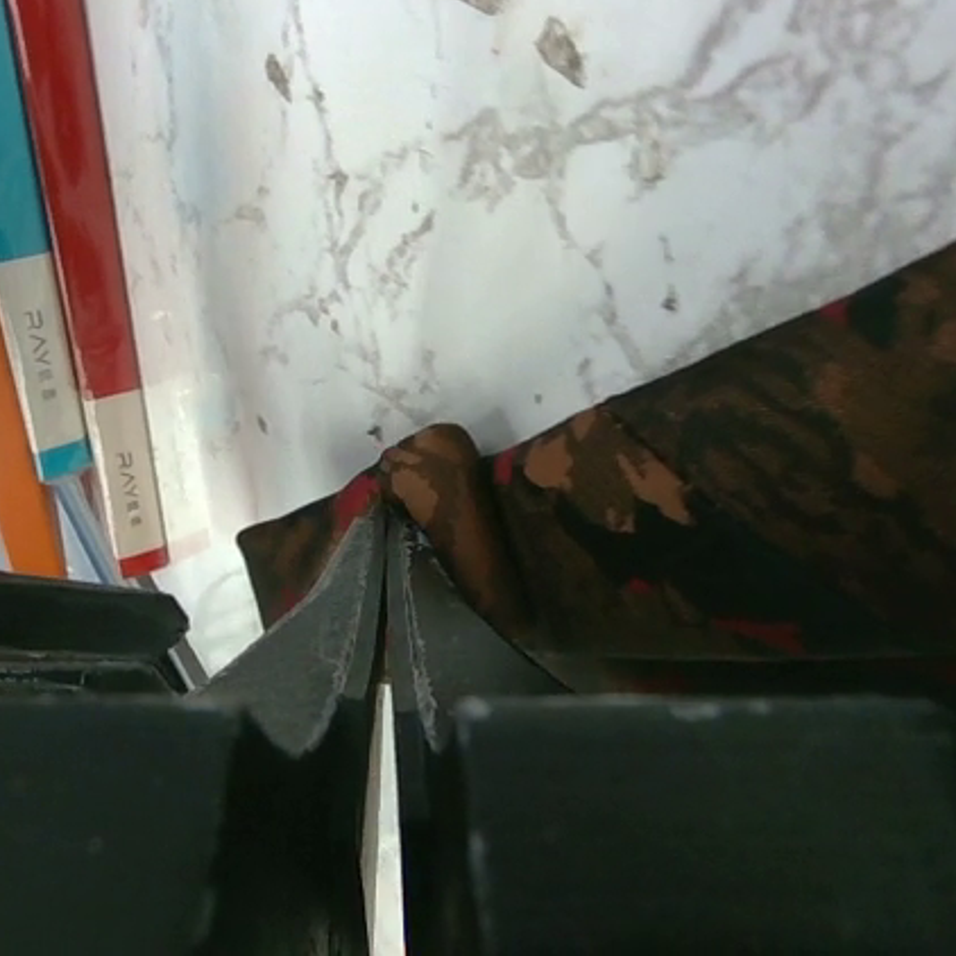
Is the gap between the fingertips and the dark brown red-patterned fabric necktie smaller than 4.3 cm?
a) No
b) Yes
a
